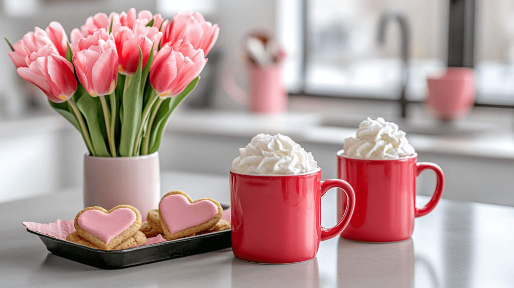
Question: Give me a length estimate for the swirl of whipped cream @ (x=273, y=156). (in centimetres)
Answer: ~7.9 cm.

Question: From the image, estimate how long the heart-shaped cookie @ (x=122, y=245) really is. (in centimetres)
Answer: ~8.2 cm.

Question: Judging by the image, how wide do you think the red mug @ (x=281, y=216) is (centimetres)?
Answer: ~12.5 cm.

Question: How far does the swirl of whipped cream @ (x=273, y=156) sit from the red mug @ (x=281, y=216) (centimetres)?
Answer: ~6.0 cm.

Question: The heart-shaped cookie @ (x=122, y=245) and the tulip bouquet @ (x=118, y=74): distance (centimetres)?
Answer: ~19.5 cm.

